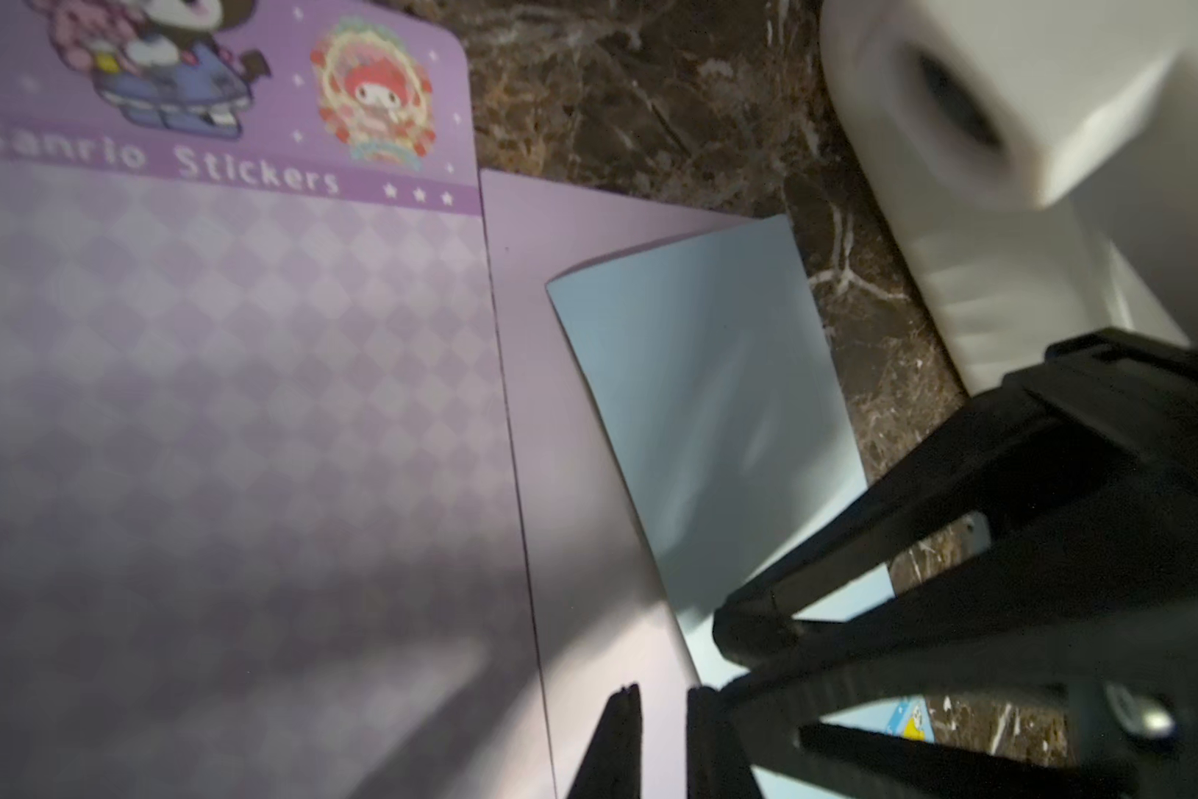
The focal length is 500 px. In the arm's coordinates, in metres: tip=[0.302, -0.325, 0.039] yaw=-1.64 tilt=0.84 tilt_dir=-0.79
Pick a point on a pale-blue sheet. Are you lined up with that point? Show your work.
Pale-blue sheet: at (712, 397)
Where the gripper would land if lowered vertically: (591, 671)
Offset right in the image ≈ 0.038 m
Offset up in the image ≈ 0.064 m
Image right, in the arm's axes = (cos(yaw), sin(yaw)) = (cos(-1.64), sin(-1.64)) = (-0.069, -0.998)
Image up, in the arm's axes = (-sin(yaw), cos(yaw)) = (0.998, -0.069)
Move = offset right × image right + offset up × image up = 0.038 × (-0.069, -0.998) + 0.064 × (0.998, -0.069) = (0.061, -0.042) m
New position = tip + move = (0.302, -0.325) + (0.061, -0.042) = (0.363, -0.367) m
Distance to move = √(0.061² + (-0.042)²) = 0.074 m
Lined up (within 0.02 m)? 0.074 ≥ 0.02, so no
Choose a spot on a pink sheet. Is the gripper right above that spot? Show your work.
Pink sheet: at (565, 459)
Where the gripper would land if lowered vertically: (591, 671)
Offset right in the image ≈ -0.007 m
Offset up in the image ≈ 0.046 m
Image right, in the arm's axes = (cos(yaw), sin(yaw)) = (cos(-1.64), sin(-1.64)) = (-0.069, -0.998)
Image up, in the arm's axes = (-sin(yaw), cos(yaw)) = (0.998, -0.069)
Move = offset right × image right + offset up × image up = -0.007 × (-0.069, -0.998) + 0.046 × (0.998, -0.069) = (0.046, 0.004) m
New position = tip + move = (0.302, -0.325) + (0.046, 0.004) = (0.348, -0.321) m
Distance to move = √(0.046² + 0.004²) = 0.046 m
Lined up (within 0.02 m)? 0.046 ≥ 0.02, so no
